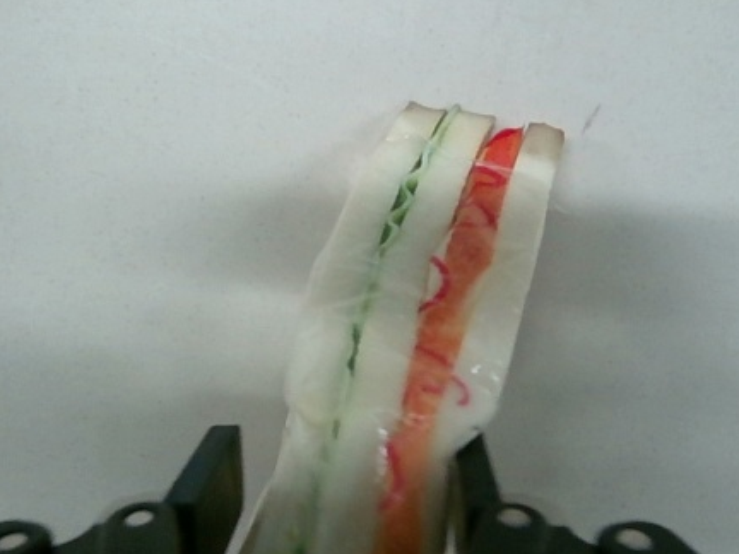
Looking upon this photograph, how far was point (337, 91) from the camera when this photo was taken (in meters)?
0.20

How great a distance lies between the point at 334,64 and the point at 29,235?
0.357ft

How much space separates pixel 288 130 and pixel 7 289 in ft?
0.34

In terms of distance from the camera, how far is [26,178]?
205 mm

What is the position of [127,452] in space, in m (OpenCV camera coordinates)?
(-0.081, 0.059, 0.230)

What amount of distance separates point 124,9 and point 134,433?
13.5cm

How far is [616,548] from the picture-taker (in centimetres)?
10.5

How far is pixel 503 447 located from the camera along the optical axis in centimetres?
22.7

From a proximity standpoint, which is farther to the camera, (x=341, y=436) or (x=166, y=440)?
(x=166, y=440)

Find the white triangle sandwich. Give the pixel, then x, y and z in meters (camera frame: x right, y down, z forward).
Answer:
(401,390), at (0.007, 0.023, 0.138)

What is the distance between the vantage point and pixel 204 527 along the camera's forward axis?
0.13m

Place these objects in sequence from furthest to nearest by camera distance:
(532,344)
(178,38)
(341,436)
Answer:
(532,344), (178,38), (341,436)

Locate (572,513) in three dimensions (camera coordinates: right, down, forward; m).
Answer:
(0.071, 0.083, 0.234)

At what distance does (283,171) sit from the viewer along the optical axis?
0.20m

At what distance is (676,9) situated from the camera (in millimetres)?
188

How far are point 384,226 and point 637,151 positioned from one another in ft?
0.32

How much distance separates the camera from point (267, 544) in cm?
13.9

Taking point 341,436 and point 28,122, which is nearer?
point 341,436
